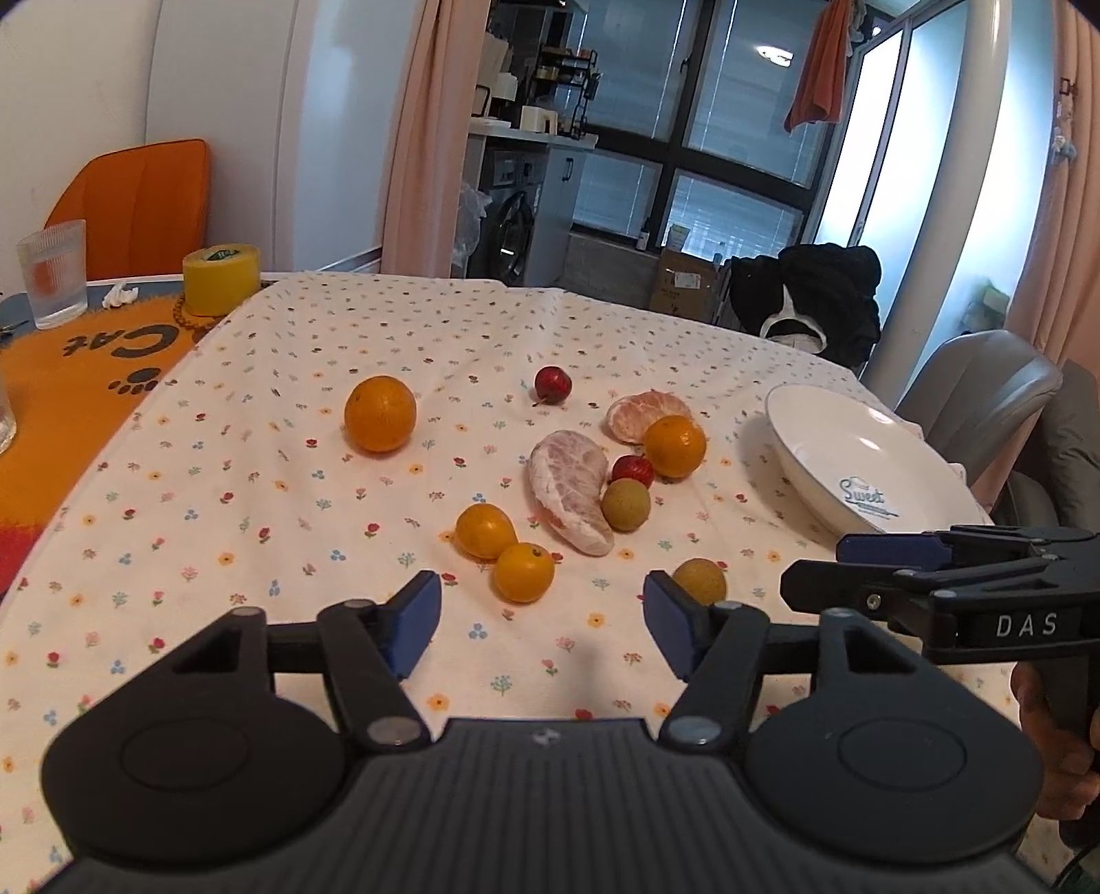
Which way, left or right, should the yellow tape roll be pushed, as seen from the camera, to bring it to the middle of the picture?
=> Right
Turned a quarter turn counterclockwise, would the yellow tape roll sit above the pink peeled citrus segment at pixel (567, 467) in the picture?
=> No
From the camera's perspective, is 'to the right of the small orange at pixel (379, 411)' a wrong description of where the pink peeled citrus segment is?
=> No
